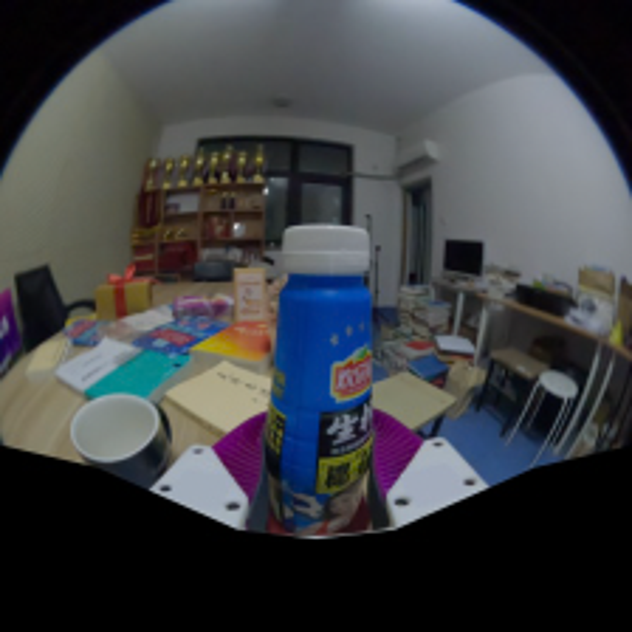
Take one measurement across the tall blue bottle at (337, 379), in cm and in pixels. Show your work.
Real size ~ 3.7 cm
Endpoints: (276, 376), (371, 382)
Apparent size = sqrt((371 - 276)**2 + (382 - 376)**2) = 95 px
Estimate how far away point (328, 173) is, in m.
3.201
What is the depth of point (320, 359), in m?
0.084
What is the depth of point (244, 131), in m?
2.684
